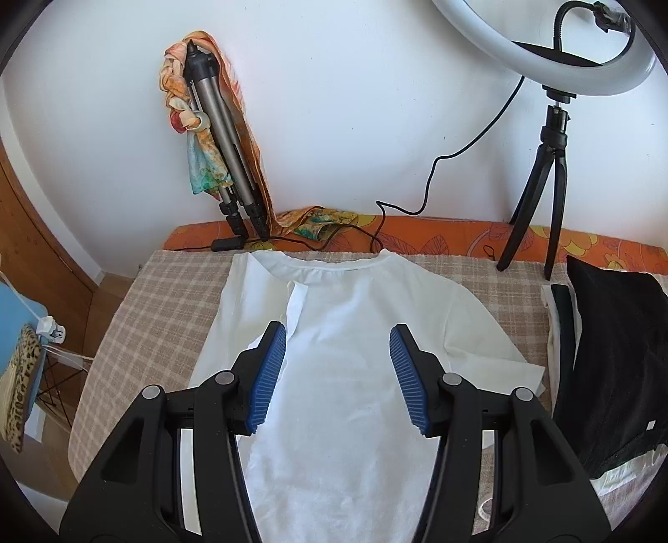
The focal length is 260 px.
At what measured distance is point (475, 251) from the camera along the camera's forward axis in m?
0.303

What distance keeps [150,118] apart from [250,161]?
0.795 ft

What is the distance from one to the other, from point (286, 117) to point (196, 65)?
13.9 cm

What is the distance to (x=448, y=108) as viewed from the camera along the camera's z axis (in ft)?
0.751

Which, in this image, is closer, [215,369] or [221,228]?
[215,369]

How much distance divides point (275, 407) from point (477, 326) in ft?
0.715

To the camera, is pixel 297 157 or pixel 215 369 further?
pixel 297 157

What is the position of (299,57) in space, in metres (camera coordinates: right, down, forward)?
(-0.041, -0.233, 0.220)

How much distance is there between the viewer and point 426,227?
1.144 ft

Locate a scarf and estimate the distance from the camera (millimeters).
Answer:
[206, 167], 299 millimeters

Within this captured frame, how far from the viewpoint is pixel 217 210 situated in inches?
18.03

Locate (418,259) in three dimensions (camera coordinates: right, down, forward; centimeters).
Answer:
(10.2, -0.6, 31.3)

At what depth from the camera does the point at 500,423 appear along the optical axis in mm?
58

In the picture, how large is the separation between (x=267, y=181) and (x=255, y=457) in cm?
36.3

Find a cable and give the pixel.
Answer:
(430, 176)

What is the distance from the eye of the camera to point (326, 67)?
0.742 feet

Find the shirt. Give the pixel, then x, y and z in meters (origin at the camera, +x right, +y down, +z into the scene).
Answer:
(347, 376), at (0.010, 0.104, 0.225)

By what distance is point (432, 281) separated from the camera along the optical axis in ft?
0.930

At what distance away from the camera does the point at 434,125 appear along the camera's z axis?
0.820 feet

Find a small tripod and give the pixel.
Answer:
(554, 136)

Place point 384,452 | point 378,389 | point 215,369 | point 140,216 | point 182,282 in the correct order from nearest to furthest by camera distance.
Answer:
point 384,452 < point 378,389 < point 215,369 < point 182,282 < point 140,216
